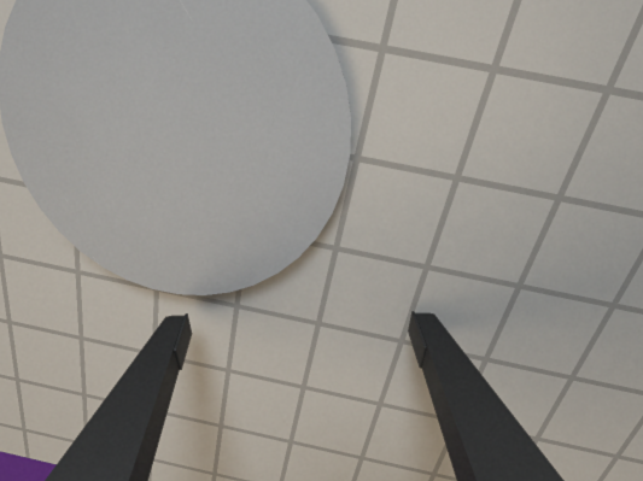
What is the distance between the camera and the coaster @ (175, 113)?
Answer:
11.1 centimetres
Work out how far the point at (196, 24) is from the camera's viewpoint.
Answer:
10.2 centimetres
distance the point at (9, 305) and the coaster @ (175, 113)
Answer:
10.3 centimetres
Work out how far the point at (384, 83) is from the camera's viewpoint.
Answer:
10.9 centimetres
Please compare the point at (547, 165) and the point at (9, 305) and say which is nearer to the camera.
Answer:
the point at (547, 165)
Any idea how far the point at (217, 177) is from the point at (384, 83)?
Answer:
5.3 centimetres
